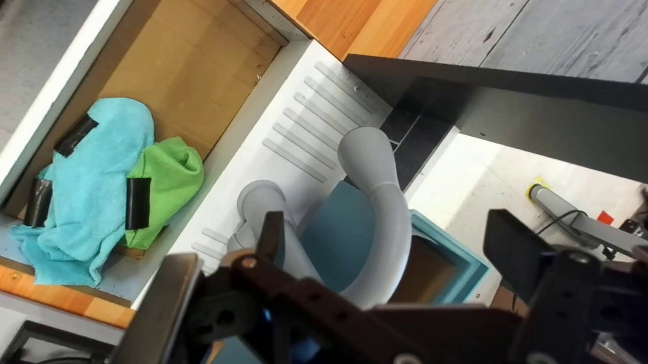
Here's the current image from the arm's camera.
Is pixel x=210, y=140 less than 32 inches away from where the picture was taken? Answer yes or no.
yes
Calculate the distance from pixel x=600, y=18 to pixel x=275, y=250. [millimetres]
approximately 241 millimetres
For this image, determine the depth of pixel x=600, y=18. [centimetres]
approximately 22.4 centimetres
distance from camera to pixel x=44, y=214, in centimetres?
approximately 37.7 centimetres
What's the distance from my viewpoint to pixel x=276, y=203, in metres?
approximately 0.346 metres
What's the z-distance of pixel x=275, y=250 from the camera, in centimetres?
approximately 12.5 centimetres
